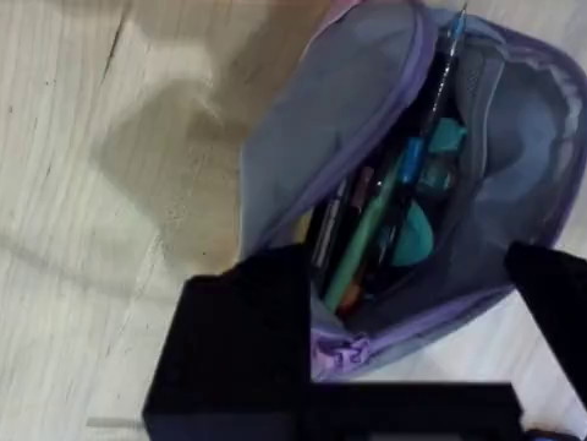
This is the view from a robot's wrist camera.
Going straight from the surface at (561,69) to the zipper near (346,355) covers 159 mm.
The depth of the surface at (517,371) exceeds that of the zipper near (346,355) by 133 mm.
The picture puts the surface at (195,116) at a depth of 233 mm.
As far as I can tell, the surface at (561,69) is 188 mm from the camera.
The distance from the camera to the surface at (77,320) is 253 mm.
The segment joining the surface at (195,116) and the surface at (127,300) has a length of 110 mm.
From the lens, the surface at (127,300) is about 256 mm away.
